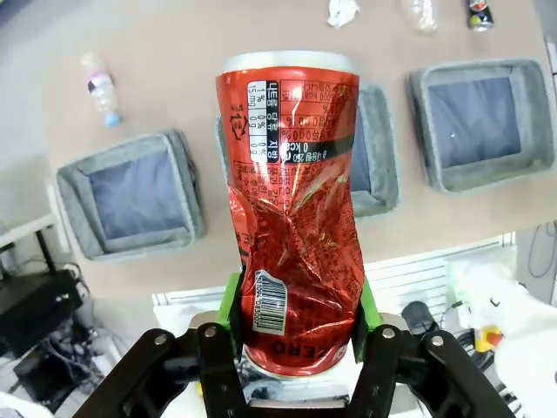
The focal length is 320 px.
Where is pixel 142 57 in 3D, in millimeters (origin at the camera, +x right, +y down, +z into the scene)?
(-286, -316, 547)

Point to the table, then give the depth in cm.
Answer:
[218,34], 52.7 cm

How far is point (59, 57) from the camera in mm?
554

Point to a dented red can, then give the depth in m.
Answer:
[292,192], 0.093 m

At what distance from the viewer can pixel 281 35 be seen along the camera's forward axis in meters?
0.520

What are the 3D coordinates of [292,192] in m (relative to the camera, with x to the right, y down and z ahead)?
(0.003, -0.006, 0.093)

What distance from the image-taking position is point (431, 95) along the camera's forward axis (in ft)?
1.692

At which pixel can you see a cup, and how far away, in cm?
(419, 13), 48.3 cm

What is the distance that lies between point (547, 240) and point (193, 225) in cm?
199.1

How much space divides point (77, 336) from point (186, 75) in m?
2.233

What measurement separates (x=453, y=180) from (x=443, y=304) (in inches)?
16.44

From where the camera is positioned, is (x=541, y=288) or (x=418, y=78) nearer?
(x=418, y=78)

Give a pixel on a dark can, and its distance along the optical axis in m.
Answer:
(478,13), 0.431 m

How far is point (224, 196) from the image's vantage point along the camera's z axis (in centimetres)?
60.8

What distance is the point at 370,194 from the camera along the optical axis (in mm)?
574

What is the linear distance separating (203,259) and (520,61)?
29.86 inches

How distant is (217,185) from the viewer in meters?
0.604

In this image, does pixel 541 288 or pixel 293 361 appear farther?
pixel 541 288

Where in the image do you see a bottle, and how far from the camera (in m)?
(97,87), 0.518 m

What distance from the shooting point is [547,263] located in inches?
57.88

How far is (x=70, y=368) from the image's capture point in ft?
6.104

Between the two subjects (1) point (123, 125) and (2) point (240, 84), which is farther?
(1) point (123, 125)

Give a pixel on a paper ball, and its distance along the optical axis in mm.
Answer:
(342, 11), 462 mm
